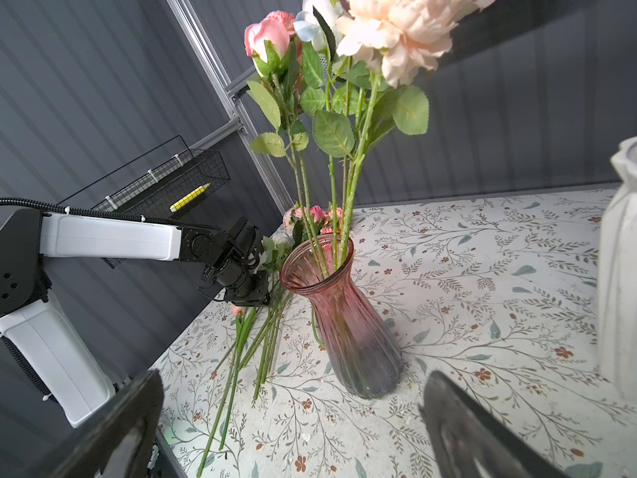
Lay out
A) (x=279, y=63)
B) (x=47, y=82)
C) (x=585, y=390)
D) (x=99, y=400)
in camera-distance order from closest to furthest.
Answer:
(x=279, y=63) → (x=585, y=390) → (x=99, y=400) → (x=47, y=82)

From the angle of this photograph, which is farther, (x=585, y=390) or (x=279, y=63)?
(x=585, y=390)

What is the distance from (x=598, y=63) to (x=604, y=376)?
1.429ft

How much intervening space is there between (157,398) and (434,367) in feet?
1.302

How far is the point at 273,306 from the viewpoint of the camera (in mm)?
645

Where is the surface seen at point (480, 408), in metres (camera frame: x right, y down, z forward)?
(0.045, 0.045, 0.081)

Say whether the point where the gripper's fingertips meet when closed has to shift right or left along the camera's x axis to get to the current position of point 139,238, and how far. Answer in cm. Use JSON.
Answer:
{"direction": "left", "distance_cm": 27.4}

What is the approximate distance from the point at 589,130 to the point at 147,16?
105.7 centimetres

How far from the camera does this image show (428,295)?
19.50 inches

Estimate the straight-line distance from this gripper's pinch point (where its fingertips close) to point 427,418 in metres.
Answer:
0.052

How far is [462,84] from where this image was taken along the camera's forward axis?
1.834 feet

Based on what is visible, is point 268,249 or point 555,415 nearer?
point 555,415

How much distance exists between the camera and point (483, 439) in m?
0.075

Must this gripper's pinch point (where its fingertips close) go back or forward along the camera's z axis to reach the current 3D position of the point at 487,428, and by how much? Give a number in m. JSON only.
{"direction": "back", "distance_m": 0.020}

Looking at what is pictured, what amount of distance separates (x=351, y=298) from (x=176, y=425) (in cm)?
44.4

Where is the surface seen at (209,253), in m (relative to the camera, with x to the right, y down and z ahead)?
(-0.199, 0.024, 0.466)

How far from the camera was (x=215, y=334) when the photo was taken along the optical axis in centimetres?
66.6

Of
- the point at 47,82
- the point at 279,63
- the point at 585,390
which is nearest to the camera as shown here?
the point at 279,63

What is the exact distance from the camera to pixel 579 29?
44.4cm

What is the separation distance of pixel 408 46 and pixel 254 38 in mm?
215

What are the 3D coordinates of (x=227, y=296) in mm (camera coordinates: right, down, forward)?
(-204, 119, 580)

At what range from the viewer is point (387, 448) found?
34.7cm

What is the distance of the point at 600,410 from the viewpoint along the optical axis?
0.305 metres

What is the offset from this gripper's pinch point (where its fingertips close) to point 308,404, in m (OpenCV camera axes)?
(-0.008, 0.196, 0.335)

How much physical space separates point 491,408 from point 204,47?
1.046 m

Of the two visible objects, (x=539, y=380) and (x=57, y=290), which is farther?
(x=57, y=290)

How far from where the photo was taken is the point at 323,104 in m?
0.315
